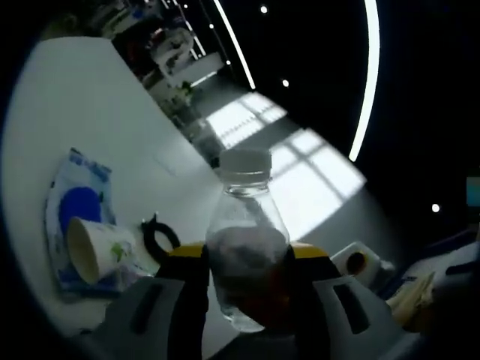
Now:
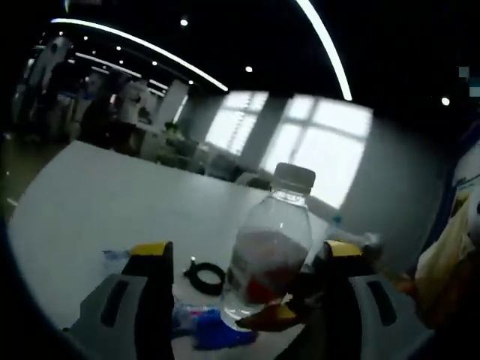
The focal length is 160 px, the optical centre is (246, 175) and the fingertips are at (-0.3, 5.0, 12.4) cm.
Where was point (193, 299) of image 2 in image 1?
[144, 260]
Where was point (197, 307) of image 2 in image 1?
[144, 270]
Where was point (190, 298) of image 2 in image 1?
[141, 258]
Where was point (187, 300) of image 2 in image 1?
[139, 259]
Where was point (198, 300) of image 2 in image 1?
[146, 262]
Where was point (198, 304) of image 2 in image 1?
[146, 268]
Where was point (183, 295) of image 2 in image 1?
[136, 251]
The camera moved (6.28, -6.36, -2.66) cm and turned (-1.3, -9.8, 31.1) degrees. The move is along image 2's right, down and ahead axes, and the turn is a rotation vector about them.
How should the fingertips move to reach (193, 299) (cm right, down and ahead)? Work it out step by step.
Match in image 1: (144, 260)
Lens distortion: too large to triangulate
Estimated depth ~ 24.7 cm
Right of the camera ~ -11.1 cm
Down from the camera ~ 26.2 cm
From the fingertips = (right, down, depth) - fingertips = (-11.1, 26.2, 24.7) - (-0.3, 5.0, 12.4) = (-10.8, 21.2, 12.3) cm
If I closed now, would that point be between the fingertips? no
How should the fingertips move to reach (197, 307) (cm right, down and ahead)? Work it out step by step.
Match in image 1: (144, 270)
Lens distortion: too large to triangulate
Estimated depth ~ 23.1 cm
Right of the camera ~ -10.0 cm
Down from the camera ~ 26.9 cm
From the fingertips = (right, down, depth) - fingertips = (-10.0, 26.9, 23.1) - (-0.3, 5.0, 12.4) = (-9.7, 21.9, 10.7) cm
If I closed now, would that point be between the fingertips? no
